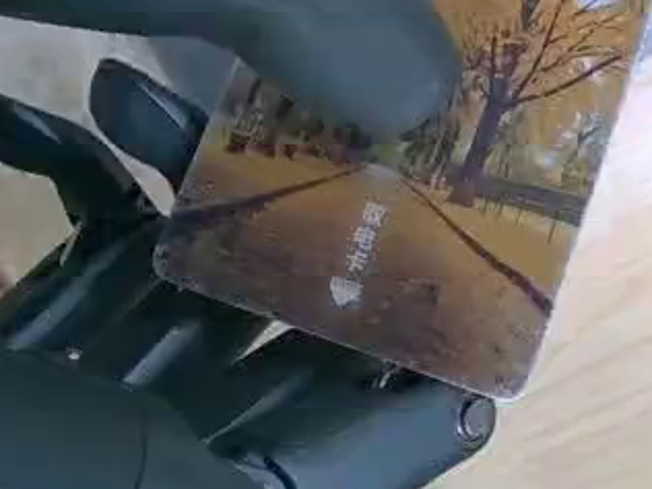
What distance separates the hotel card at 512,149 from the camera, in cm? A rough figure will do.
13
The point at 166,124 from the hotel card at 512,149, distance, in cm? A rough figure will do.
6
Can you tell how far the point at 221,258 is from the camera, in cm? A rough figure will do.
14
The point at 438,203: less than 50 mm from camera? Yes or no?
no
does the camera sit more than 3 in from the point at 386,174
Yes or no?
yes
